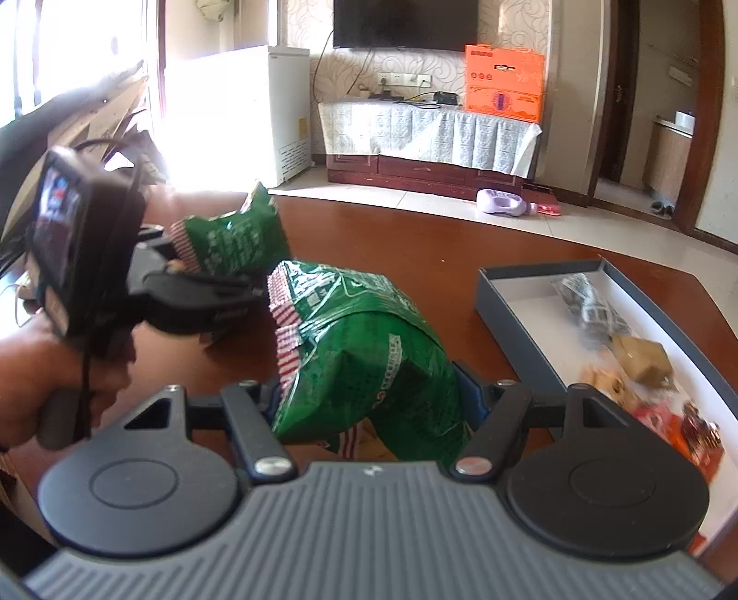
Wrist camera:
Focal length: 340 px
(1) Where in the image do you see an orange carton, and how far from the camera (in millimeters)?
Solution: (503,83), 1432 mm
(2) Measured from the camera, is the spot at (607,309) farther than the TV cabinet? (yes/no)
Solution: no
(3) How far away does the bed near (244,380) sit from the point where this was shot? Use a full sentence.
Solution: No bed in view, so I can't say.
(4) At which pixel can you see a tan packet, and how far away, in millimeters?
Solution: (646,360), 204 mm
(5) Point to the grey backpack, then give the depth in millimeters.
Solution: This photo doesn't show any grey backpack.
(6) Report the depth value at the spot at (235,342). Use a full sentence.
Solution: The z-distance from the camera to the spot at (235,342) is 275 mm.
